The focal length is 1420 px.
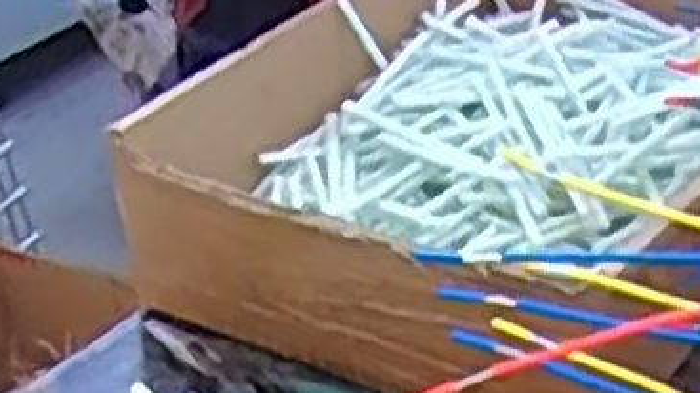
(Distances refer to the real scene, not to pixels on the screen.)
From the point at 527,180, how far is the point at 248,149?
0.137 meters

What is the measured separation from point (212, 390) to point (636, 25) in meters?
0.313

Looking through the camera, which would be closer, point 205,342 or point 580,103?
point 205,342

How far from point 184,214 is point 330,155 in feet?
0.368

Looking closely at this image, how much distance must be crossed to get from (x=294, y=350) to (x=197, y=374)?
0.041m

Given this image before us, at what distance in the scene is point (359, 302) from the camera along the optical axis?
1.874ft

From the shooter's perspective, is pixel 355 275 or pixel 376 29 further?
pixel 376 29

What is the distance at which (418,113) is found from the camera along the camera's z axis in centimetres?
69.9

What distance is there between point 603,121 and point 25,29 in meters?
1.594

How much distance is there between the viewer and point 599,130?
26.37 inches

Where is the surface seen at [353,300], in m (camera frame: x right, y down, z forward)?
(0.002, 0.041, 0.571)

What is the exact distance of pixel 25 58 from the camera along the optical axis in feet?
7.093

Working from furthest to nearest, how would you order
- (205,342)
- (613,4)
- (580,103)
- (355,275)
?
1. (613,4)
2. (580,103)
3. (205,342)
4. (355,275)

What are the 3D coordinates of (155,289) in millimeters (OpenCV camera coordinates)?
(-86, 41, 646)

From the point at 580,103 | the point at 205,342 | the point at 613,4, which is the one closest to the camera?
the point at 205,342

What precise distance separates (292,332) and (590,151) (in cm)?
16.4

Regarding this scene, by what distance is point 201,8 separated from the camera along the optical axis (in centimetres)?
116.9

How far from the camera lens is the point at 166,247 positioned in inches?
24.40

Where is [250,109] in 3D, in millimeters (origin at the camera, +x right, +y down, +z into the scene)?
(-47, -41, 686)

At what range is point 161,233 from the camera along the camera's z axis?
2.018 feet

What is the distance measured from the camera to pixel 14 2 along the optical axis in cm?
213.2

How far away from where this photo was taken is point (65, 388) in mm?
611

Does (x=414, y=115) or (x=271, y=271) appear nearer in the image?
(x=271, y=271)
